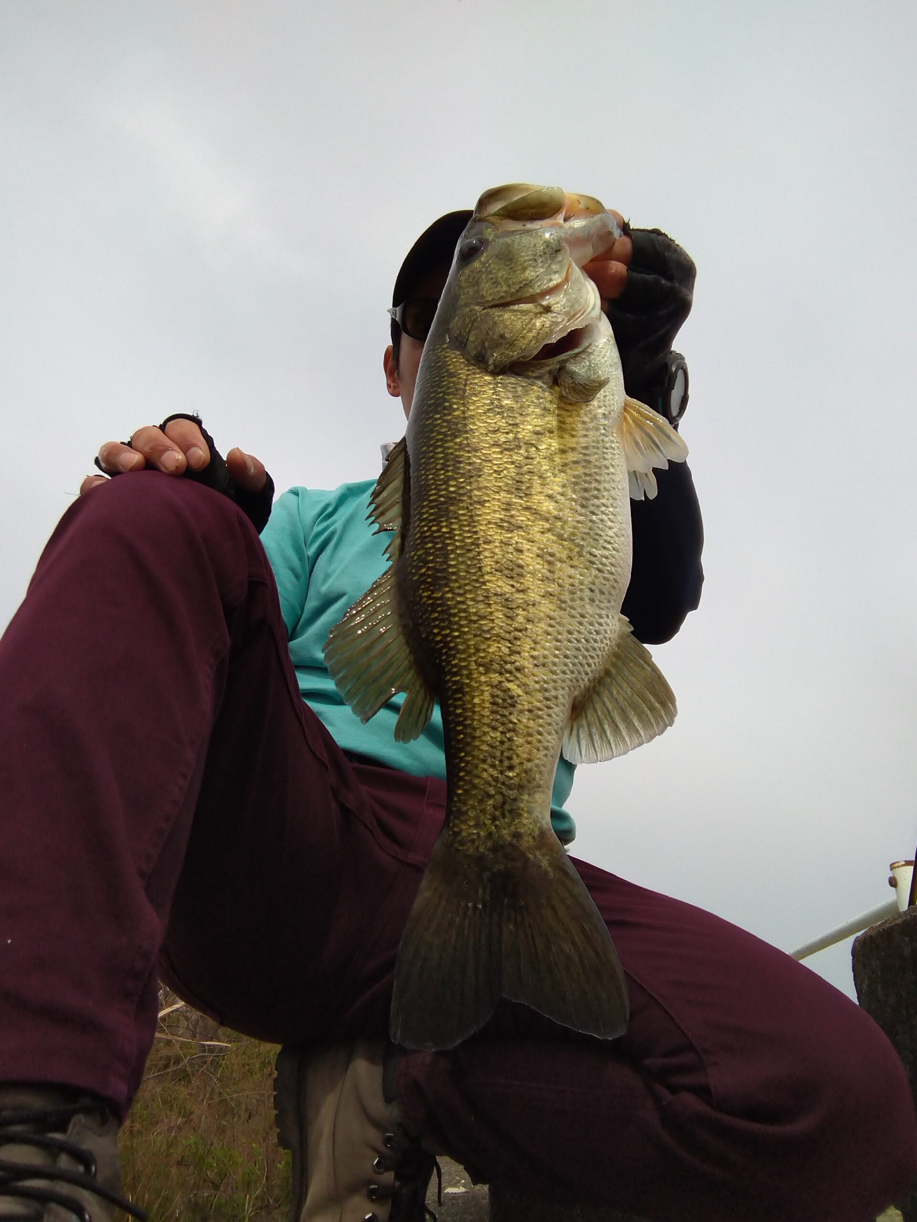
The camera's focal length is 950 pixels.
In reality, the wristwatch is 1.5 inches wide.
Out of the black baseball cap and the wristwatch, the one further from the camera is the black baseball cap.
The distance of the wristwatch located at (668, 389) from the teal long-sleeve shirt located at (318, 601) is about 12.3 inches.
